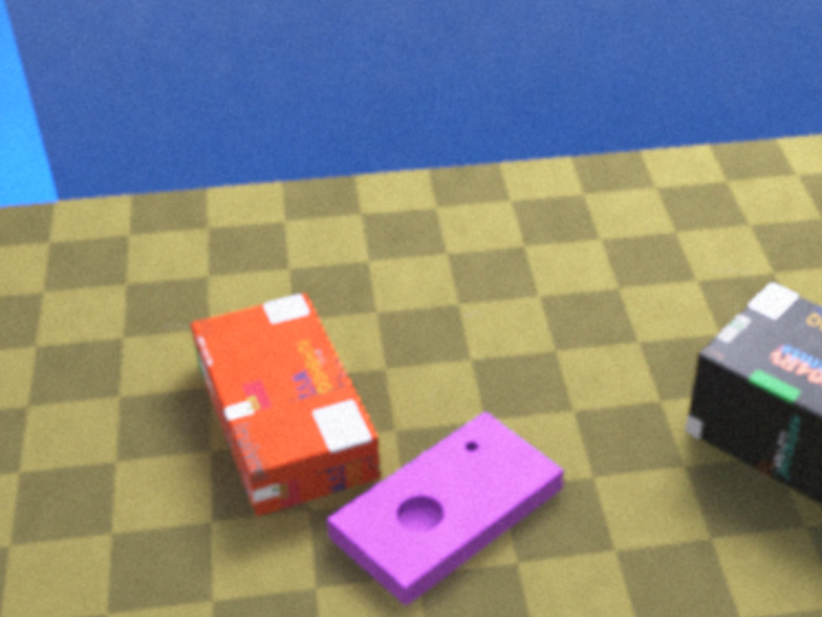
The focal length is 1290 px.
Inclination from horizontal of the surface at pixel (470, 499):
0 degrees
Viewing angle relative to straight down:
49 degrees
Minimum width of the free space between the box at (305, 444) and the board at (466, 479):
0.8 centimetres
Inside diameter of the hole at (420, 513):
1.7 centimetres
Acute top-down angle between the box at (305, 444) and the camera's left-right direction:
69 degrees
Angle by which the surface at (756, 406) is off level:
90 degrees
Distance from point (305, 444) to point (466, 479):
6.0 centimetres
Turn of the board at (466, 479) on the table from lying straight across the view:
42 degrees
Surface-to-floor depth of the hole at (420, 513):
0.6 centimetres
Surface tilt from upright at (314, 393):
90 degrees
